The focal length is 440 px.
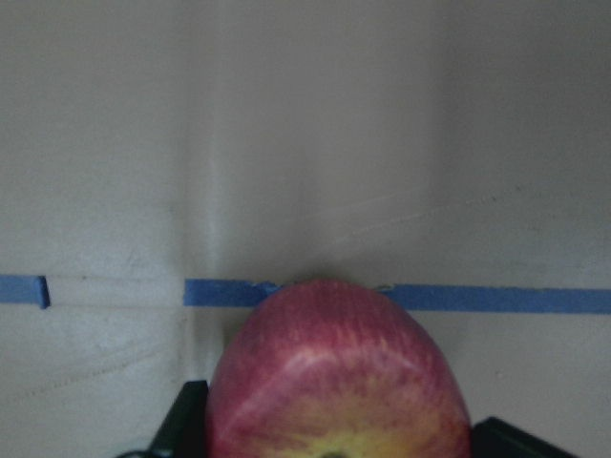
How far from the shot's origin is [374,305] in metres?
0.135

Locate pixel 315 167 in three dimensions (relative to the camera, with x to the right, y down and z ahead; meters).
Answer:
(0.003, -0.022, 0.155)

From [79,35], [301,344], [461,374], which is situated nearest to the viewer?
[301,344]

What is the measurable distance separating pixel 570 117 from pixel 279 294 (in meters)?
0.122

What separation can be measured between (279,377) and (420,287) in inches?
2.86

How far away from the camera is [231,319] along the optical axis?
16.0cm

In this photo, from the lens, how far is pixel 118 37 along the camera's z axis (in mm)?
144

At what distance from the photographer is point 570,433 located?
0.589ft

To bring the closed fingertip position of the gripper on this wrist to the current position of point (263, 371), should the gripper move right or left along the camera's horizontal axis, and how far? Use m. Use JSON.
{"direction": "left", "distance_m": 0.023}

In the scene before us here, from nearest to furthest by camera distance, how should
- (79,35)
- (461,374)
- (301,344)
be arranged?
(301,344)
(79,35)
(461,374)

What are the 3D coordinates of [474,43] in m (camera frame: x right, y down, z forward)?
(0.058, -0.064, 0.154)

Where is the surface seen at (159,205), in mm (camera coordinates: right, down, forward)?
(-51, -8, 153)

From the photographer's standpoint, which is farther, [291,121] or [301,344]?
[291,121]

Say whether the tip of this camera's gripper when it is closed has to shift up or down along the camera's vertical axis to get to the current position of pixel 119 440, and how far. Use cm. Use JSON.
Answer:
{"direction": "down", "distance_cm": 2.1}

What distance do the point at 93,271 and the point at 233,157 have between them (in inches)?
2.47

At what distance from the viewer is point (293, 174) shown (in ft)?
0.508

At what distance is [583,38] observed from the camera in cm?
15.7

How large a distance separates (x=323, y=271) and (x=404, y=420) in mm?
60

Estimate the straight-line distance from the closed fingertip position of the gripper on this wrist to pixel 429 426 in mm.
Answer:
48

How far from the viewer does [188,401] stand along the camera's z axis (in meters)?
0.131

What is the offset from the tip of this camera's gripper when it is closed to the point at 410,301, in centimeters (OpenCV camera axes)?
(2.7, -3.1, 0.5)

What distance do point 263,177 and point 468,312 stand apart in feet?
0.301

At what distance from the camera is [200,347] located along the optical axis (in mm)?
161

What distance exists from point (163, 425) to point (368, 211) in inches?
3.67

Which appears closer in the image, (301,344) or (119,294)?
(301,344)

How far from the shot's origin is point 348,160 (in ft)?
0.511
